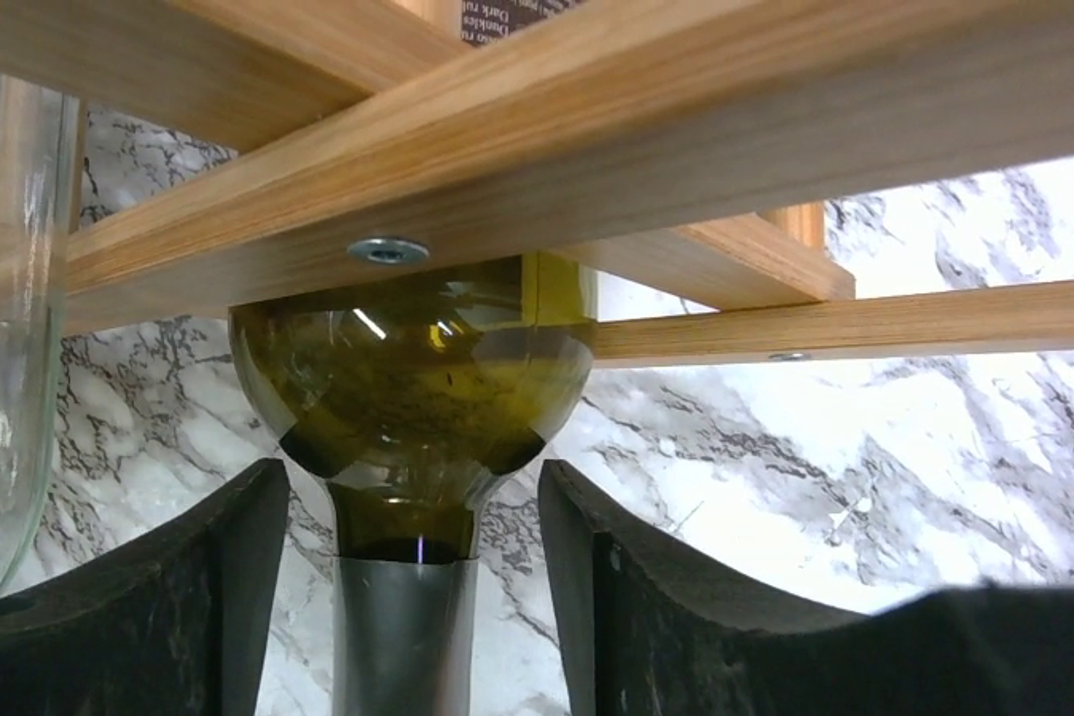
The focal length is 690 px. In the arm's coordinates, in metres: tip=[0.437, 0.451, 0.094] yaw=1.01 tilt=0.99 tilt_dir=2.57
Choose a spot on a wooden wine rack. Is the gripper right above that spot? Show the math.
Wooden wine rack: pixel (593, 142)
Where the gripper would land: (416, 474)
Offset right in the image ≈ 0.013 m
Offset up in the image ≈ 0.021 m
Image right, in the arm's axes = (cos(yaw), sin(yaw)) = (cos(1.01), sin(1.01)) = (0.532, 0.847)
Image up, in the arm's axes = (-sin(yaw), cos(yaw)) = (-0.847, 0.532)
Move = offset right × image right + offset up × image up = 0.013 × (0.532, 0.847) + 0.021 × (-0.847, 0.532) = (-0.011, 0.022) m
Goal = tip + move = (0.437, 0.451) + (-0.011, 0.022) = (0.426, 0.473) m
Distance to move = √((-0.011)² + 0.022²) = 0.025 m
Lined up (within 0.02 m)? 0.025 ≥ 0.02, so no
